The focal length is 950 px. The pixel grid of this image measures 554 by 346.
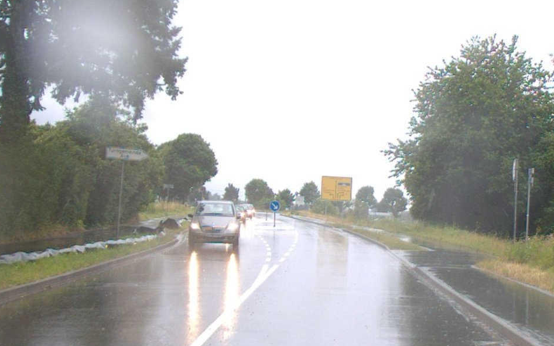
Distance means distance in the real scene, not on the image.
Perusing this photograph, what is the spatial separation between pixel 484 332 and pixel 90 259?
473 inches

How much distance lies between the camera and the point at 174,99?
39146 mm

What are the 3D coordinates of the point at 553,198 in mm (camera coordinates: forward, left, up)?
(65135, -19481, -1658)

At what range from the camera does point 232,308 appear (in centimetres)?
1407

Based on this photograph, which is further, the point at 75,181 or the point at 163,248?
the point at 75,181

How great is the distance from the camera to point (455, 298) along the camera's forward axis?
1725 cm

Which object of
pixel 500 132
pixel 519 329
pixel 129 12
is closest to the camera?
pixel 519 329

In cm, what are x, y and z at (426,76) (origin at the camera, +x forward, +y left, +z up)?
(6831, -1084, 670)

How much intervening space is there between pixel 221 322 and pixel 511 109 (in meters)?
54.5

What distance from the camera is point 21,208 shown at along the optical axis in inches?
1114

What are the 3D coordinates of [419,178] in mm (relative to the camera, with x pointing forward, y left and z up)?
(66123, -10051, -381)

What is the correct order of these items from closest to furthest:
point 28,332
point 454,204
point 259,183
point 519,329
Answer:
point 519,329
point 28,332
point 259,183
point 454,204

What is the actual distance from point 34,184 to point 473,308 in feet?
54.1

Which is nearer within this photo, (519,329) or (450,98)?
(519,329)

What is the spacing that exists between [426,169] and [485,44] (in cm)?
1020

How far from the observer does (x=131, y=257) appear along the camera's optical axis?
2501 cm

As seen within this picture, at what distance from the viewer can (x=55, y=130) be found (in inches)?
1881

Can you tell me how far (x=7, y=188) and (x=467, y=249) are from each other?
2318 cm

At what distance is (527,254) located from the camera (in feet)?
80.8

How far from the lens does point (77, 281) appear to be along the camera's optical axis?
18.8 metres

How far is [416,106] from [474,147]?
269 inches

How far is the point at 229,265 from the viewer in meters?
34.5

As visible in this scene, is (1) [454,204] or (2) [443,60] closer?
(2) [443,60]
